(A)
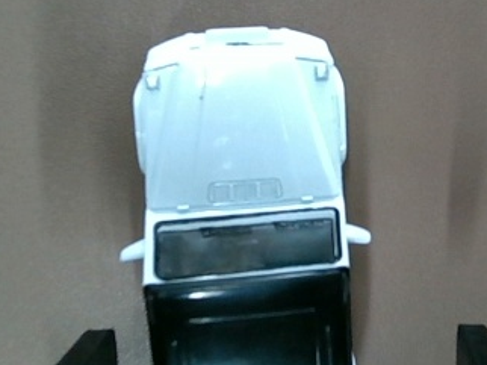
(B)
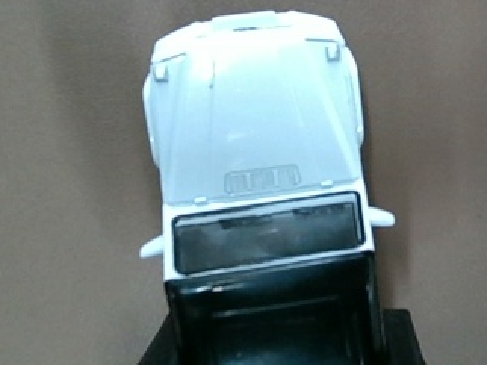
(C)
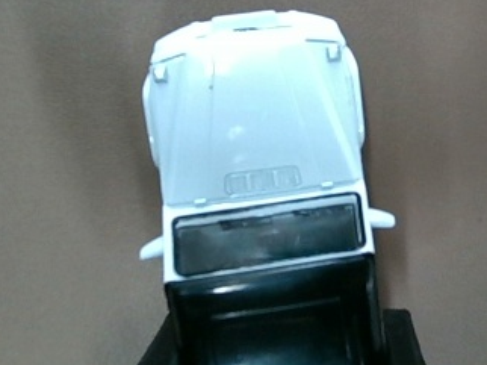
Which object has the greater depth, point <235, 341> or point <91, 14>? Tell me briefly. I think point <91, 14>.
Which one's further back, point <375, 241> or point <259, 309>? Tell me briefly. My answer is point <375, 241>.
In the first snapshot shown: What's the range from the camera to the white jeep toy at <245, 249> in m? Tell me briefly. The white jeep toy at <245, 249> sits about 0.130m away.
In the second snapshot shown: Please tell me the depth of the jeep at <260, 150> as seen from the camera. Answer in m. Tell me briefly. Looks like 0.131m.
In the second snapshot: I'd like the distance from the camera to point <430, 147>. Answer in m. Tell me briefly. Looks like 0.163m.
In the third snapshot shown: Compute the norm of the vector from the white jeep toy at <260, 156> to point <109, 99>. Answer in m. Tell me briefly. That's roughly 0.055m.
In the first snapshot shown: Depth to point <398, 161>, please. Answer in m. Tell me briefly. Maybe 0.171m.
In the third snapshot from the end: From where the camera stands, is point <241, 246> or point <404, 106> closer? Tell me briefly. Going with point <241, 246>.
